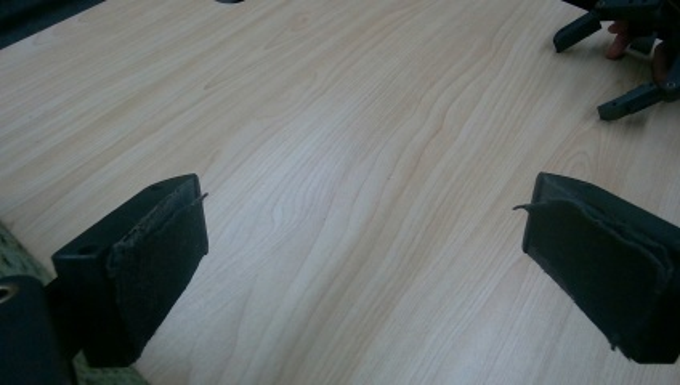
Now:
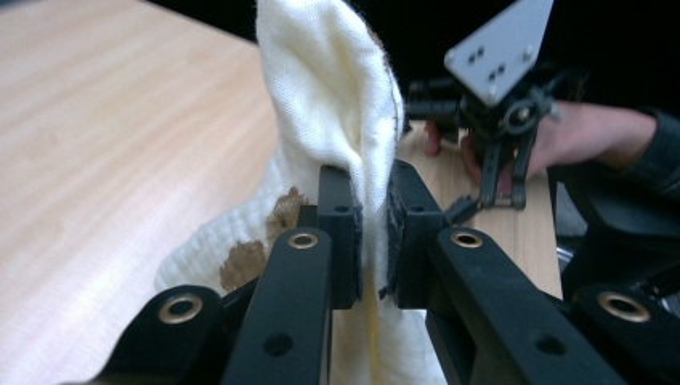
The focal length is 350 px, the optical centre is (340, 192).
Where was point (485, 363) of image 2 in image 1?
on the gripper
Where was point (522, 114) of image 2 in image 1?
out of view
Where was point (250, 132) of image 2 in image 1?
[444, 26]
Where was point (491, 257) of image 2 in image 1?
on the gripper
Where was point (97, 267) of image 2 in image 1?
[342, 101]
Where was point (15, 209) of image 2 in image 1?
[291, 60]
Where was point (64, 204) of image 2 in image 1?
[318, 61]
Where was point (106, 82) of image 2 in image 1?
out of view
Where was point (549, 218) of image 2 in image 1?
out of view
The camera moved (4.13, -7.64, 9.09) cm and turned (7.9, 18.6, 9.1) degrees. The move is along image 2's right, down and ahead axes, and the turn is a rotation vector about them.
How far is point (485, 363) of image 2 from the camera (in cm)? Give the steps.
Same point in image 1: it moves with the camera, so can't triangulate
Estimated depth ≈ 5.5 cm
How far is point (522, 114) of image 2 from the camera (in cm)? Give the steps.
Same point in image 1: out of view, so can't triangulate
Estimated depth ≈ 22.9 cm
